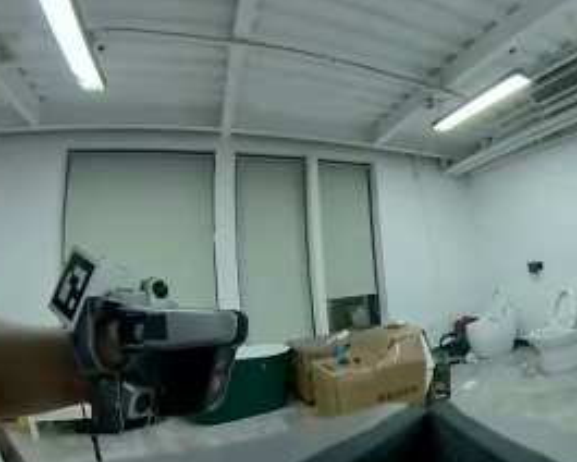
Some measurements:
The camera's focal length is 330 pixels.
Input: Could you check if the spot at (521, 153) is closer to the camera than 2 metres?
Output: no
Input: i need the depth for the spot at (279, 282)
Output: 368.6 centimetres
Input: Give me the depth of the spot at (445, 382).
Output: 238.7 centimetres
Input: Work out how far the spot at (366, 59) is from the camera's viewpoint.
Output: 254.0 centimetres
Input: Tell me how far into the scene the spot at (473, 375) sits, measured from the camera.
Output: 264.9 centimetres
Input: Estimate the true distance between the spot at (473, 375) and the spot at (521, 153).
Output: 274.6 centimetres
